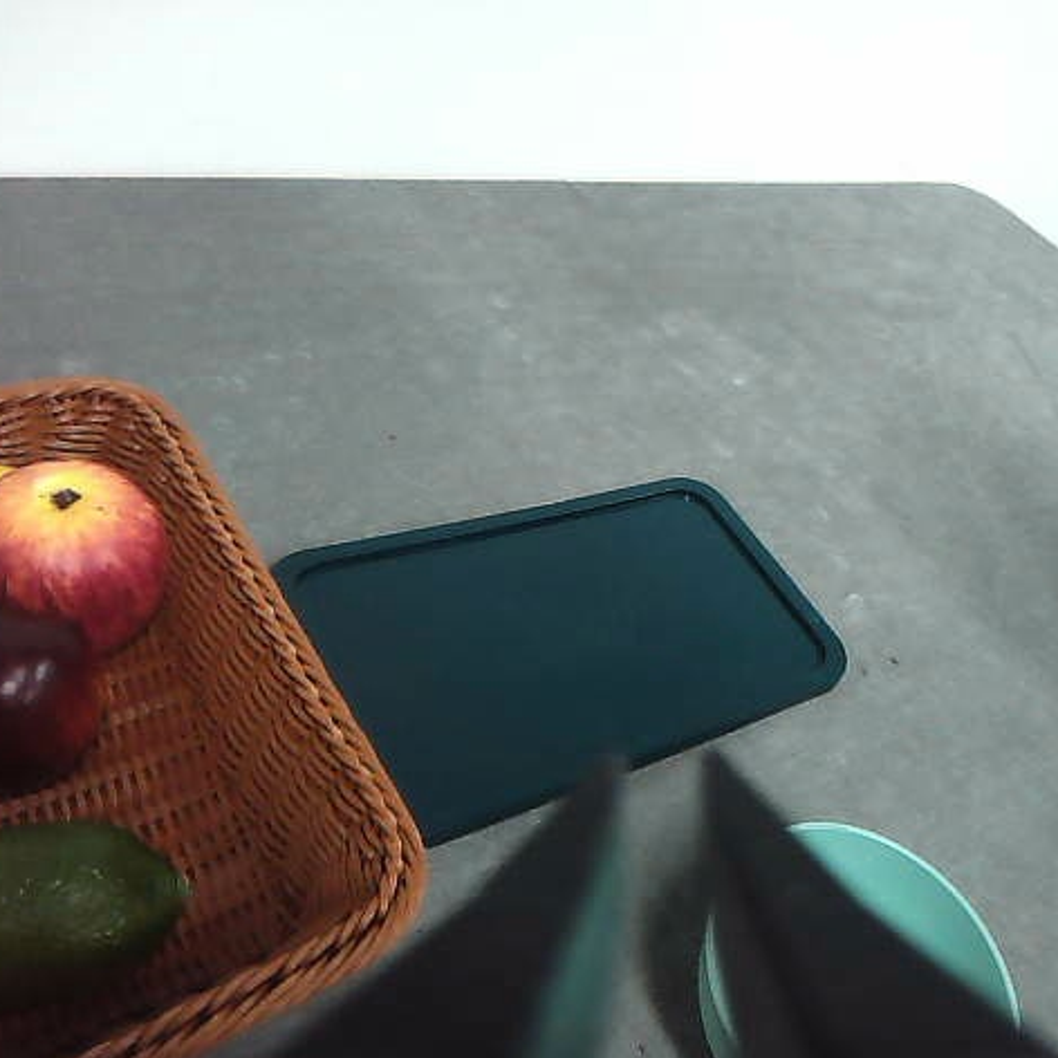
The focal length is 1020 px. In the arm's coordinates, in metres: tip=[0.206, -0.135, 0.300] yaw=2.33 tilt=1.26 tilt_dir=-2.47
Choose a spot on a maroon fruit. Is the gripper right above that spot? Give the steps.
Maroon fruit: at (10, 695)
Going straight down, the gripper lands: below the picture
Gap right in the picture ≈ -0.170 m
Gap up in the picture ≈ 0.150 m
Picture right, in the arm's axes = (cos(yaw), sin(yaw)) = (cos(2.33), sin(2.33)) = (-0.688, 0.725)
Picture up, in the arm's axes = (-sin(yaw), cos(yaw)) = (-0.725, -0.688)
Move = gap right * picture right + gap up * picture up = -0.170 * (-0.688, 0.725) + 0.150 * (-0.725, -0.688) = (0.008, -0.226) m
New position = tip + move = (0.206, -0.135) + (0.008, -0.226) = (0.214, -0.361) m
Distance to move = sqrt(0.008^2 + (-0.226)^2) = 0.226 m
Lined up (within 0.02 m)? 0.226 >= 0.02, so no
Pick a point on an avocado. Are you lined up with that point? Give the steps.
Avocado: at (45, 902)
Going straight down, the gripper lands: below the picture
Gap right in the picture ≈ -0.132 m
Gap up in the picture ≈ 0.087 m
Picture right, in the arm's axes = (cos(yaw), sin(yaw)) = (cos(2.33), sin(2.33)) = (-0.688, 0.725)
Picture up, in the arm's axes = (-sin(yaw), cos(yaw)) = (-0.725, -0.688)
Move = gap right * picture right + gap up * picture up = -0.132 * (-0.688, 0.725) + 0.087 * (-0.725, -0.688) = (0.028, -0.156) m
New position = tip + move = (0.206, -0.135) + (0.028, -0.156) = (0.234, -0.291) m
Distance to move = sqrt(0.028^2 + (-0.156)^2) = 0.158 m
Lined up (within 0.02 m)? 0.158 >= 0.02, so no
